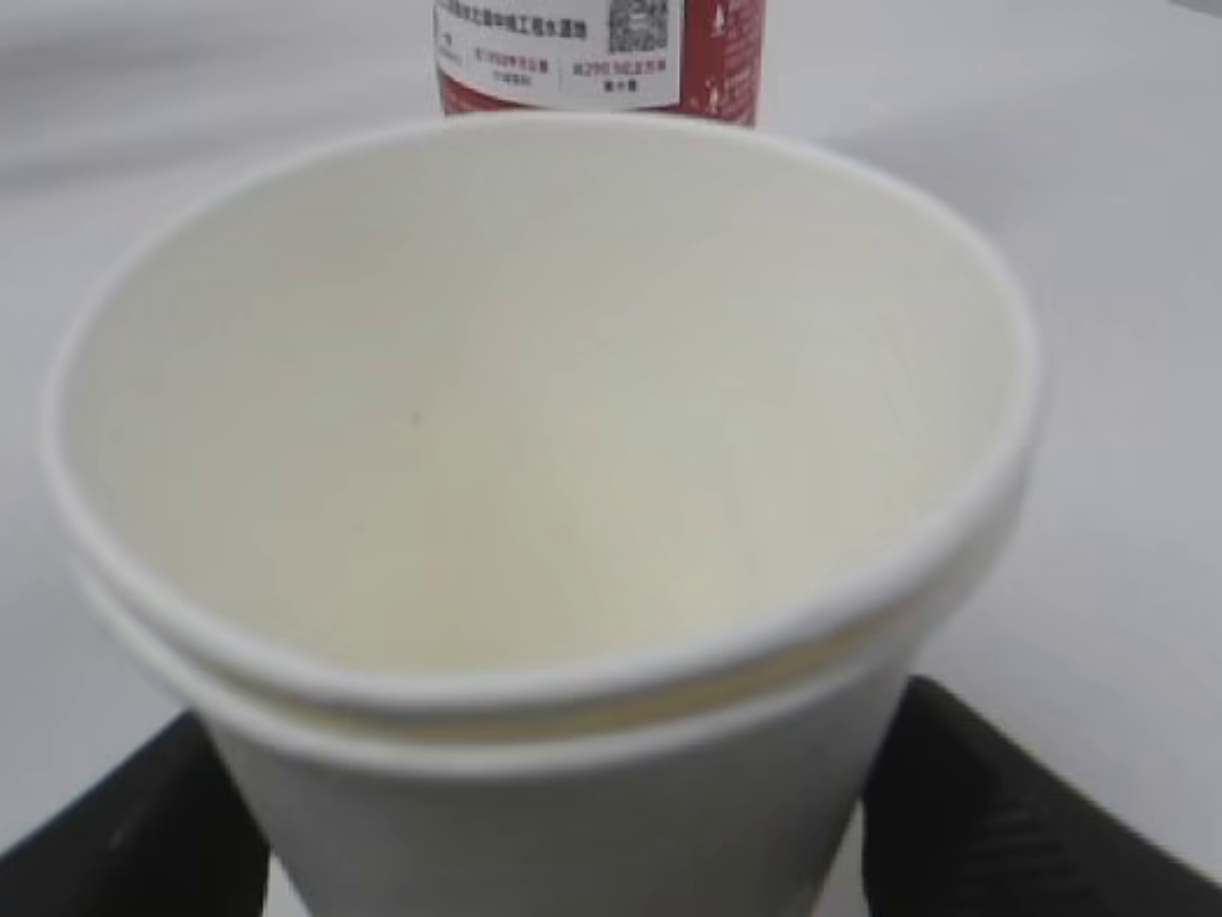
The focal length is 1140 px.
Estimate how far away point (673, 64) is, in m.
0.213
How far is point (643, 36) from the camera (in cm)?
20.6
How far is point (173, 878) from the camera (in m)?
0.093
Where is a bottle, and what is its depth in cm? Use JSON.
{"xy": [601, 57], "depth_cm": 20.5}
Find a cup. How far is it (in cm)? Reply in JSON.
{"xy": [538, 471], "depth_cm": 12.7}
